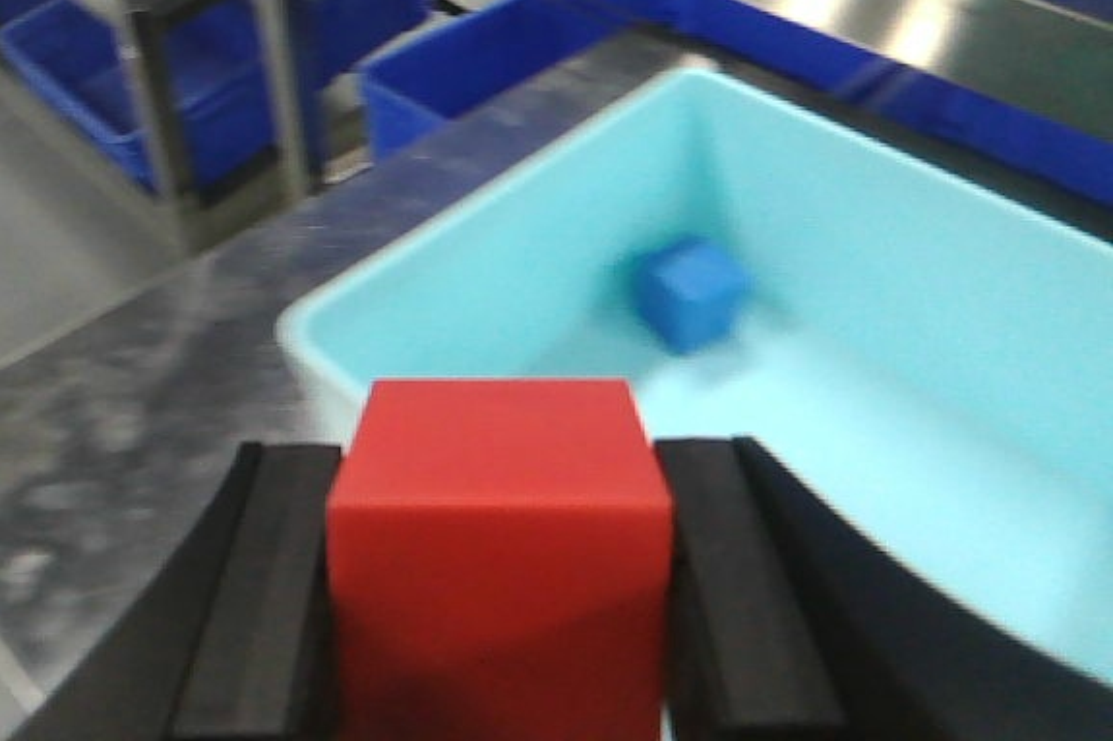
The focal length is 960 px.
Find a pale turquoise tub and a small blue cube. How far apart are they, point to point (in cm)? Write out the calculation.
Pale turquoise tub: at (957, 395), depth ~ 40.7 cm
Small blue cube: at (690, 293), depth ~ 41.6 cm
Gap in the image plane ~ 11.8 cm
Depth gap = 41.6 - 40.7 = 0.9 cm
Straight-line distance = sqrt(gap in the image plane**2 + depth gap**2) = sqrt(11.8**2 + 0.9**2) = 11.8 cm
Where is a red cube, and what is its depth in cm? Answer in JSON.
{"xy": [500, 558], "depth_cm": 9.2}
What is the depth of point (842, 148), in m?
0.388
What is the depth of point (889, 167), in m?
0.379
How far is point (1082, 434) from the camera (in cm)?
38.1
